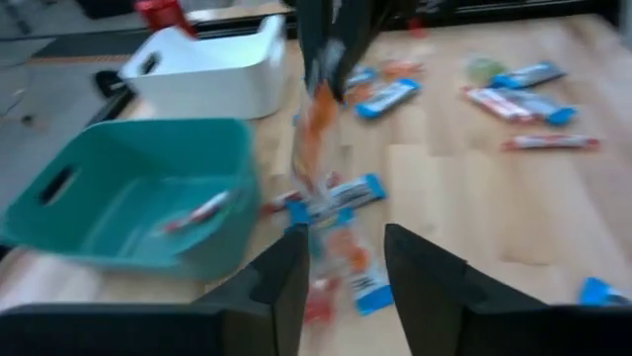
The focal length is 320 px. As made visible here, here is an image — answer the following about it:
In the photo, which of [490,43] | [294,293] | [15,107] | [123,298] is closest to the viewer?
[294,293]

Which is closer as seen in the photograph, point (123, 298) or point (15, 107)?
point (123, 298)

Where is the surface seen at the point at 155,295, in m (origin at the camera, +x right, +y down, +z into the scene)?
(-0.146, 0.102, 0.284)

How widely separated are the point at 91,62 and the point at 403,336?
3.258m

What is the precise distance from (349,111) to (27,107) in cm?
288.1

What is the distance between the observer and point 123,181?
1.206 feet

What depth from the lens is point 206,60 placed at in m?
0.503

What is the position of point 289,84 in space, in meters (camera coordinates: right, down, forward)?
(-0.043, -0.143, 0.475)

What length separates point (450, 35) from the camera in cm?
50.2

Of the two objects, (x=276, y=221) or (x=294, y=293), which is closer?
(x=294, y=293)

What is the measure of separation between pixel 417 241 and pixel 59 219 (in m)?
0.352

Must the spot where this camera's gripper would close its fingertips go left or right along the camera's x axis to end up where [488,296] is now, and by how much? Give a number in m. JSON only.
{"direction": "right", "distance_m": 0.022}

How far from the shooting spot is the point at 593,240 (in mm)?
260

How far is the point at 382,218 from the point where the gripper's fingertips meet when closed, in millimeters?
201

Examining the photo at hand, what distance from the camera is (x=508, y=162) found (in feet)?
1.063

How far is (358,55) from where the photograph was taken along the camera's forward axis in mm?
146

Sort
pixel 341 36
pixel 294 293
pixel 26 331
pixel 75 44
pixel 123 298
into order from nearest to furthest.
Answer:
pixel 26 331 < pixel 294 293 < pixel 341 36 < pixel 123 298 < pixel 75 44

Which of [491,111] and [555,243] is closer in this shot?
[555,243]

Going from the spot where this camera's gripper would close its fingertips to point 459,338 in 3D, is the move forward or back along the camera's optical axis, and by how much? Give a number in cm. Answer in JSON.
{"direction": "back", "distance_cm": 4.9}

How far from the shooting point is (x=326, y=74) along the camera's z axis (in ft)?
0.431

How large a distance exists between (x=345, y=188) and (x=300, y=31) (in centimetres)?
20.0

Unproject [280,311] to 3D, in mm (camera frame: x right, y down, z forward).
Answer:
(-7, 26, 63)

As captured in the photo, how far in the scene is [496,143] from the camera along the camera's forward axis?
34.3cm

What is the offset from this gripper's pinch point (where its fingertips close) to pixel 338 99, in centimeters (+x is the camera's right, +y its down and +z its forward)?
(-0.2, -5.5, 3.2)

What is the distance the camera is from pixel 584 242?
0.853ft

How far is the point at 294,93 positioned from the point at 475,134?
24.4 cm

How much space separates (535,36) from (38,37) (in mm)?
4302
